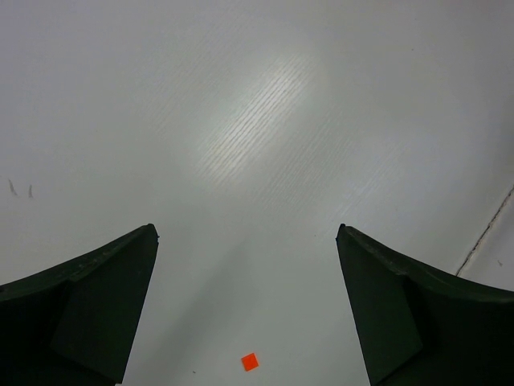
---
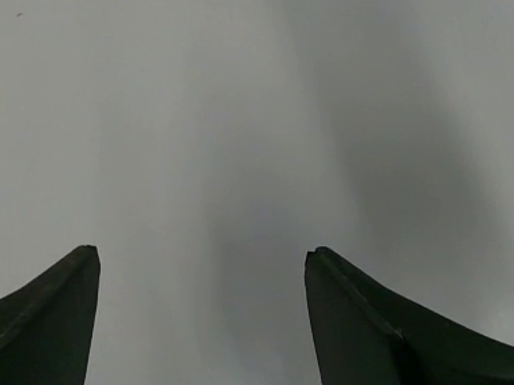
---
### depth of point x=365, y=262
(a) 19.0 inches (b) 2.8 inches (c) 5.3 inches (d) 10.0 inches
d

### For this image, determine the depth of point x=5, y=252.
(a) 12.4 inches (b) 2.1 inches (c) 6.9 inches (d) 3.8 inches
a

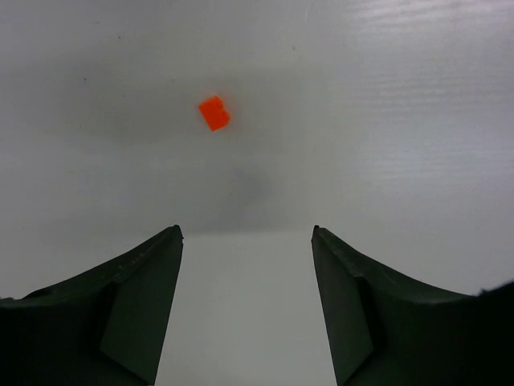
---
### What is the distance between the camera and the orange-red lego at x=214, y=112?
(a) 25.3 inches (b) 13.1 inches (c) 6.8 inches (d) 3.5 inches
c

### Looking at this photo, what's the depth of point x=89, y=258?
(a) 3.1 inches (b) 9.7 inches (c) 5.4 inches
b

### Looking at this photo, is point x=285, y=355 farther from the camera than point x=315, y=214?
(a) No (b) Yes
b

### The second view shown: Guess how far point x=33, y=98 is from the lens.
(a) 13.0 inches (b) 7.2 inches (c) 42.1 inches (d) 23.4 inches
a

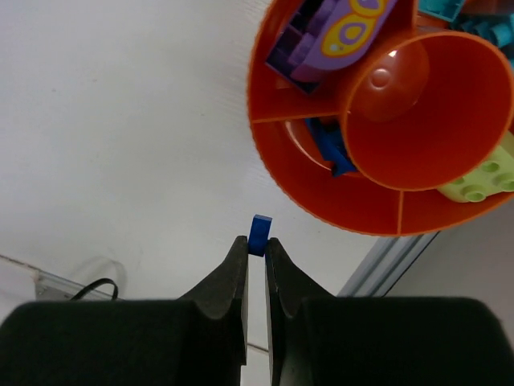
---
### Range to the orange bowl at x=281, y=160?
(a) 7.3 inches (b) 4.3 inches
a

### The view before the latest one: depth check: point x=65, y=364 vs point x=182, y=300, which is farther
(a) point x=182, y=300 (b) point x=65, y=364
a

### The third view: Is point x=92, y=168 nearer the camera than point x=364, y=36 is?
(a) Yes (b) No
b

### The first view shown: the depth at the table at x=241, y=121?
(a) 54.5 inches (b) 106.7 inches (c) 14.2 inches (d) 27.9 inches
c

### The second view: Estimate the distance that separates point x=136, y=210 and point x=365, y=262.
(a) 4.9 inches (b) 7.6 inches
a

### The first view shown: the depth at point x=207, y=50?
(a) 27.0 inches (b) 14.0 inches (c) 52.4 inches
b

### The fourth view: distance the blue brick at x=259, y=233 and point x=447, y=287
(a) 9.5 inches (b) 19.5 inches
a

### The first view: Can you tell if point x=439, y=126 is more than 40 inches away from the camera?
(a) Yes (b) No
b

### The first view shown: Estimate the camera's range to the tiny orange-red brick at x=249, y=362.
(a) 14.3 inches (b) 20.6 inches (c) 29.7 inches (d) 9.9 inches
a

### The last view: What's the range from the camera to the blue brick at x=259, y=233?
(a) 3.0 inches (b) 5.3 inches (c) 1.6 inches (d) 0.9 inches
b

